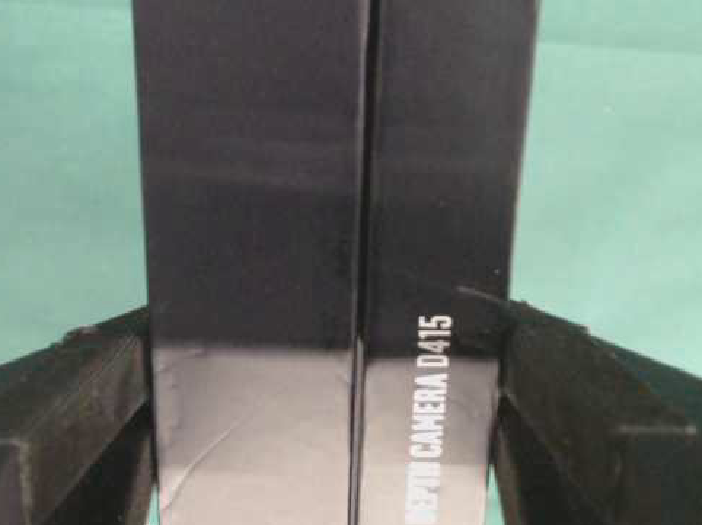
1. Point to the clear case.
not visible
2. Along the viewing direction, how far away is the black box near (x=335, y=146)? A rough figure will do. Don't use digits.
one hundred nineteen millimetres
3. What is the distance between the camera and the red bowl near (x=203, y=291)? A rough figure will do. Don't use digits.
not in frame
